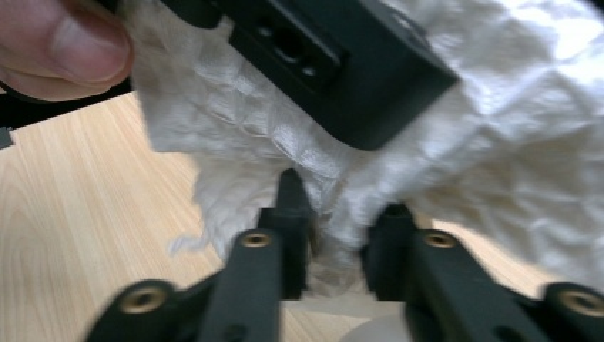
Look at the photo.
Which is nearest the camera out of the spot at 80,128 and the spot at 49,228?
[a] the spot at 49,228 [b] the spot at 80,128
a

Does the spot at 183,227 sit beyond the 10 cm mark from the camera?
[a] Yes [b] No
a

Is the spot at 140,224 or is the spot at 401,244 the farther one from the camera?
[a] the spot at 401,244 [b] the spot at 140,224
b

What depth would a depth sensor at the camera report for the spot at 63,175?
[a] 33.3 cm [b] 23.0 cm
a

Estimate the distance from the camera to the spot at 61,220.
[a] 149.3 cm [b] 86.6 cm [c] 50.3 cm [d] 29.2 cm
d

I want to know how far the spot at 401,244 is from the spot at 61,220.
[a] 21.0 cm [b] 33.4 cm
b

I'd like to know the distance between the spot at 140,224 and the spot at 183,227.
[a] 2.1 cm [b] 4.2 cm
b

